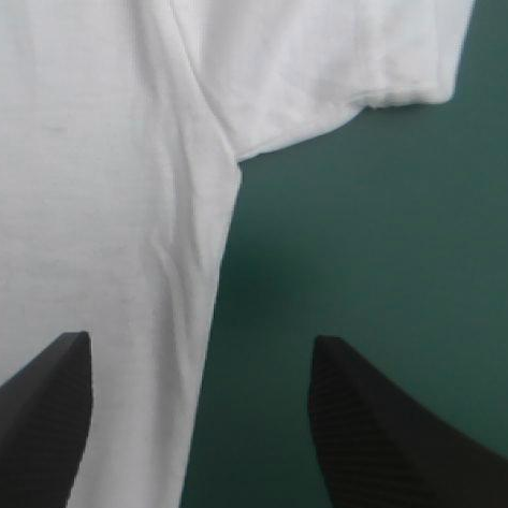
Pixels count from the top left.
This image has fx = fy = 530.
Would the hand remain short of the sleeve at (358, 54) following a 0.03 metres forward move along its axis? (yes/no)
Yes.
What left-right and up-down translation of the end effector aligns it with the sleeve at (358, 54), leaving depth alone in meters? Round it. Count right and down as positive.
[0.05, -0.07]
